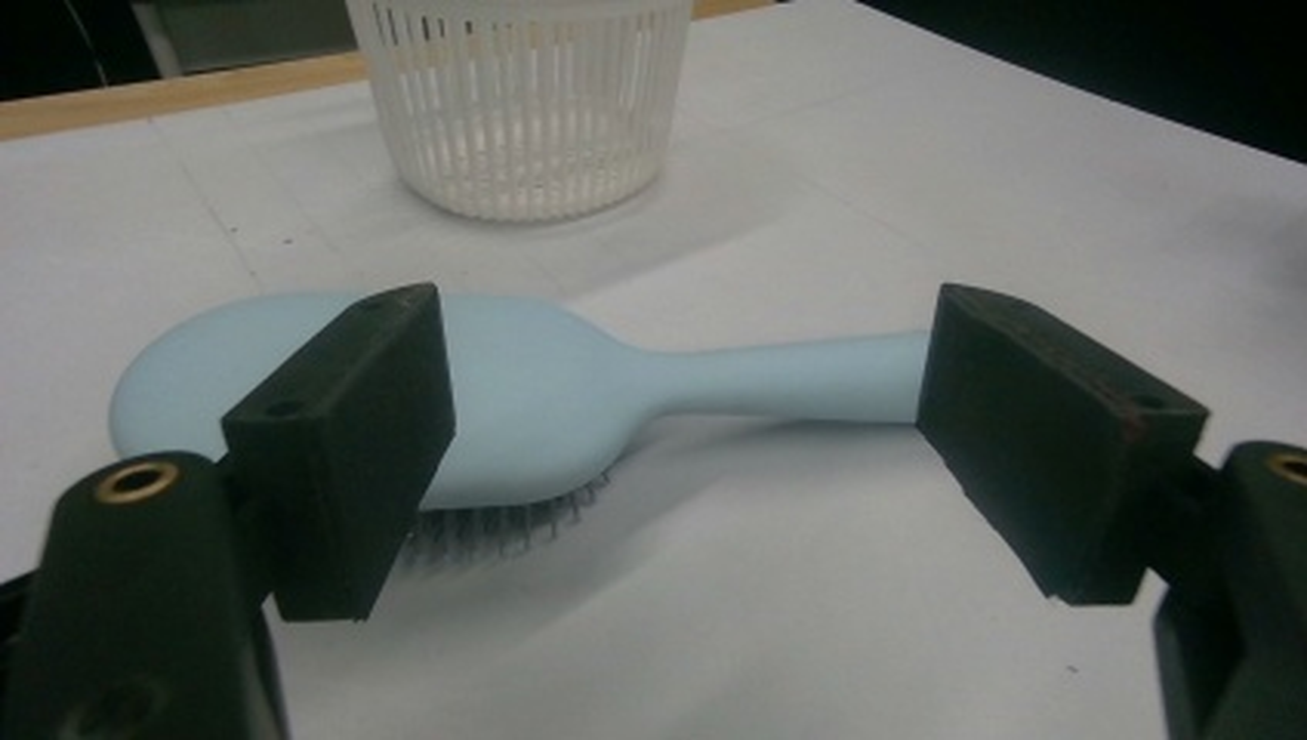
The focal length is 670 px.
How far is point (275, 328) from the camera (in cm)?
16.4
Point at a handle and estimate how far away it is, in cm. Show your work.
Pixel: (843, 377)
Opposite edges: (784, 346), (784, 417)
Size in pixels = 417 - 346 = 71 px
Actual size ≈ 2.1 cm
Depth = focal length · actual size / size in pixels = 670 · 2.1 / 71 = 19.8 cm
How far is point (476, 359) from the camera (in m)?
0.169
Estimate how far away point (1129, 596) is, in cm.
7.9
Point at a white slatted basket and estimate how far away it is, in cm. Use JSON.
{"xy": [525, 84], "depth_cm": 23.8}
